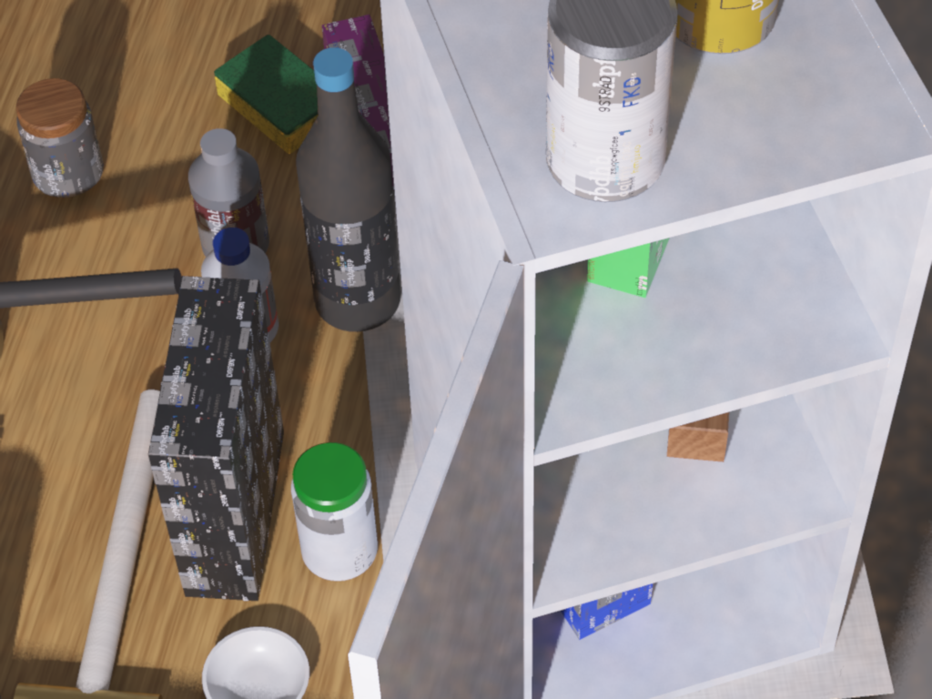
So is the bottle located at [227, 191] further from the camera than 1.3 m, would you say?
Answer: Yes.
Which lies at the greater depth: the spot at pixel [410, 642] or the sponge located at [271, 91]? Use a full sentence.
Answer: Of the spot at pixel [410, 642] and the sponge located at [271, 91], the one farther from the camera is the sponge located at [271, 91].
I'm trying to figure out how much farther back the spot at pixel [206, 181] is than the spot at pixel [602, 346]. Any idea? Use a full sentence.
Answer: The front-to-back separation from the spot at pixel [602, 346] back to the spot at pixel [206, 181] is 0.47 m.
Please tell me the depth of the spot at pixel [301, 512] as seen from the camera. Use a full sentence.
Answer: The camera is separated from the spot at pixel [301, 512] by 1.69 m.
Let me know the depth of the jar located at [59, 137]. Use a full sentence.
Answer: From where the picture was taken, the jar located at [59, 137] is about 1.93 m away.
